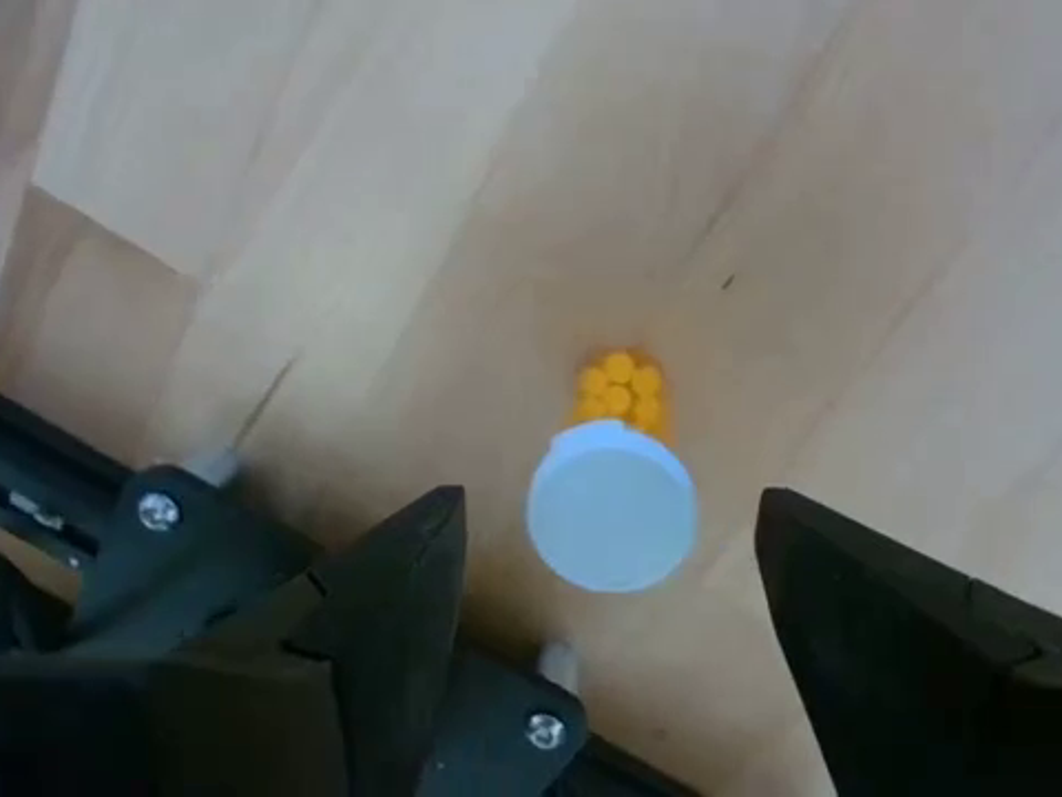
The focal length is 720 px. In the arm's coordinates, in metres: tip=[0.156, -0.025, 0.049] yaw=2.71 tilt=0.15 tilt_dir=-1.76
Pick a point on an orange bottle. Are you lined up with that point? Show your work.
Orange bottle: pixel (611, 499)
Where the gripper would land: (608, 523)
Offset right in the image ≈ 0.001 m
Offset up in the image ≈ 0.004 m
Image right, in the arm's axes = (cos(yaw), sin(yaw)) = (cos(2.71), sin(2.71)) = (-0.908, 0.418)
Image up, in the arm's axes = (-sin(yaw), cos(yaw)) = (-0.418, -0.908)
Move = offset right × image right + offset up × image up = 0.001 × (-0.908, 0.418) + 0.004 × (-0.418, -0.908) = (-0.003, -0.003) m
New position = tip + move = (0.156, -0.025) + (-0.003, -0.003) = (0.153, -0.028) m
Distance to move = √((-0.003)² + (-0.003)²) = 0.004 m
Lined up (within 0.02 m)? 0.004 < 0.02, so yes
